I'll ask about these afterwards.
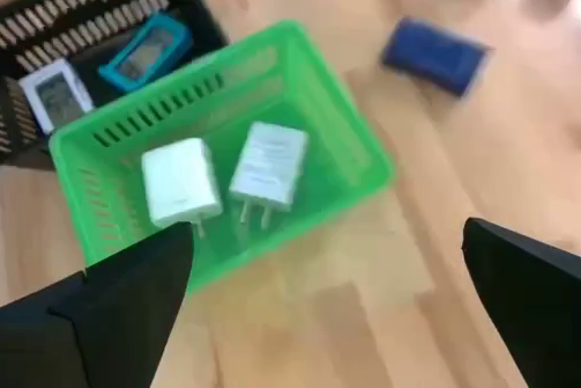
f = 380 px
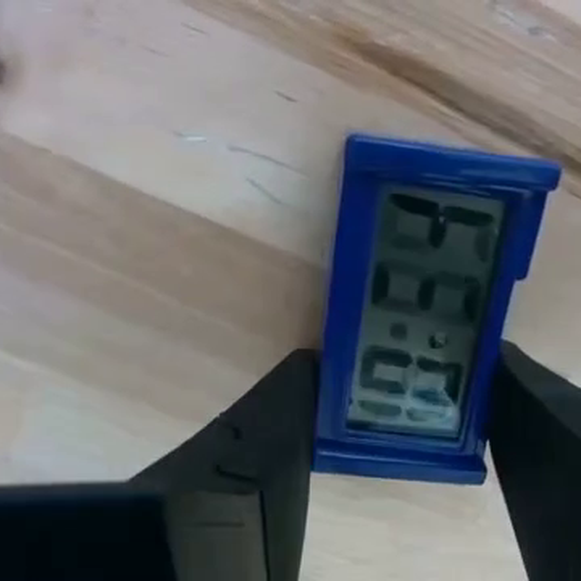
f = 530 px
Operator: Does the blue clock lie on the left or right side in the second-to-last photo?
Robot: left
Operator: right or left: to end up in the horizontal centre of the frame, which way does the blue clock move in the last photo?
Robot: left
